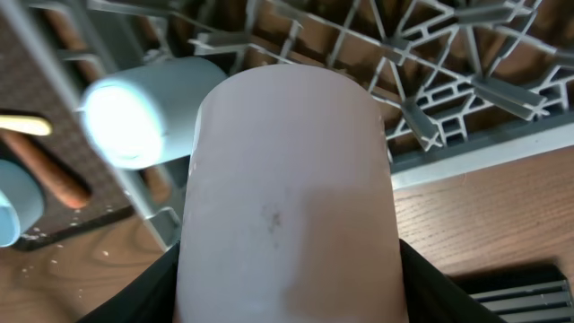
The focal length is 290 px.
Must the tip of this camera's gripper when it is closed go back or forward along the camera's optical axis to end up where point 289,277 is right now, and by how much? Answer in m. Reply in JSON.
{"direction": "back", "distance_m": 0.031}

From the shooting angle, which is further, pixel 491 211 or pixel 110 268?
pixel 110 268

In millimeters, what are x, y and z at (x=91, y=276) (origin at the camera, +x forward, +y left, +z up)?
(452, 303, -183)

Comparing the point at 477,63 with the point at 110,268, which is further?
the point at 110,268

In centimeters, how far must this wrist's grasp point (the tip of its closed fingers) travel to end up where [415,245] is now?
25.6

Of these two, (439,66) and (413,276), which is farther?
(439,66)

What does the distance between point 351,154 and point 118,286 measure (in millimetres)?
65

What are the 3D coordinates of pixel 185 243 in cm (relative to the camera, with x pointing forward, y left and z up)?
(8.0, 2.7, -2.3)

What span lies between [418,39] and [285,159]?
0.640ft

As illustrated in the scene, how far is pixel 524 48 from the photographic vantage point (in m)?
0.211

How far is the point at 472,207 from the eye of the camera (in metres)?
0.275

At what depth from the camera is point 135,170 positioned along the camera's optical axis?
0.228 meters

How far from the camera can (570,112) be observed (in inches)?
8.29

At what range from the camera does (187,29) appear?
260 millimetres

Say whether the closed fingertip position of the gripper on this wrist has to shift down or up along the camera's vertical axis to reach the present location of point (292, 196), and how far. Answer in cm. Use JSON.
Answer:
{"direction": "up", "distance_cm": 2.6}

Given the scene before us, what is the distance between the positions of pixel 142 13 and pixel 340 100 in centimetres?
23.8

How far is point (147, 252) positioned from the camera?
40.1 cm

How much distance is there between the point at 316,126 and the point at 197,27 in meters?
0.220

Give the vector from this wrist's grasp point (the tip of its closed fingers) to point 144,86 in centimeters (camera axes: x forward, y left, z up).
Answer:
(6.9, 7.8, 7.6)

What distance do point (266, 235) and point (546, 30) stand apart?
256mm

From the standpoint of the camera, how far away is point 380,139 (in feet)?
0.302

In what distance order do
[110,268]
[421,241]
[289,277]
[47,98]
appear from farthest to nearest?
[110,268] → [47,98] → [421,241] → [289,277]

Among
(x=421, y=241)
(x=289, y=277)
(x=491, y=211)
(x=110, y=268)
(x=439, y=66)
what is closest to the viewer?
(x=289, y=277)

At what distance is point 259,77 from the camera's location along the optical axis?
3.30 inches

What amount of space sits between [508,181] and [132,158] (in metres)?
0.304

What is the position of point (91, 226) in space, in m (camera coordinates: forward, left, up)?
(0.398, 0.266, -0.092)

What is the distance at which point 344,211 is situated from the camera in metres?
0.072
